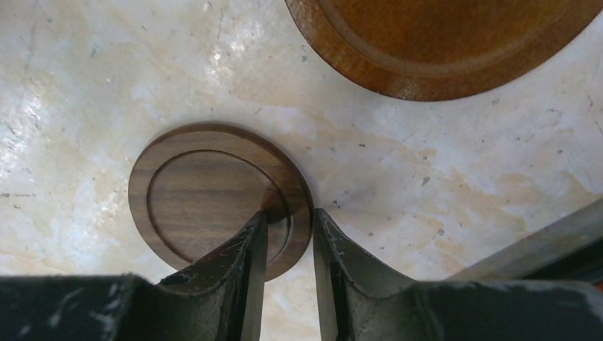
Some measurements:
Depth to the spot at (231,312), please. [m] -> Its depth is about 0.063 metres.
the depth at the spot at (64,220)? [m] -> Somewhere near 0.172 metres.
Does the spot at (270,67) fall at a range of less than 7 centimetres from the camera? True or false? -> false
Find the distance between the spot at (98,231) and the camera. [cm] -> It's about 17.3 centimetres away.
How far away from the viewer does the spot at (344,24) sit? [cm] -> 11.0 centimetres or so.
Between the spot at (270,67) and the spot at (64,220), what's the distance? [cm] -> Close to 14.2 centimetres.
